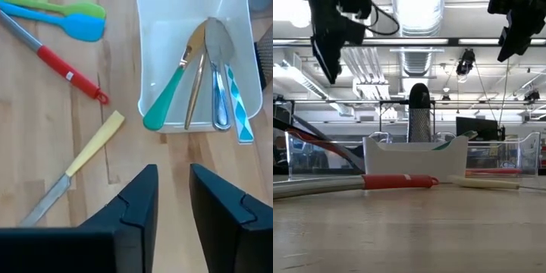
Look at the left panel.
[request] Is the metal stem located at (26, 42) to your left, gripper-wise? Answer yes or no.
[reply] yes
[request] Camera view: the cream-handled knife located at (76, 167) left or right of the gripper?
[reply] left
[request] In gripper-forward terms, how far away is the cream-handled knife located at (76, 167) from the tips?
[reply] 20.1 cm
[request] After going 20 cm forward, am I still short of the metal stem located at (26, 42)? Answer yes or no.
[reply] yes
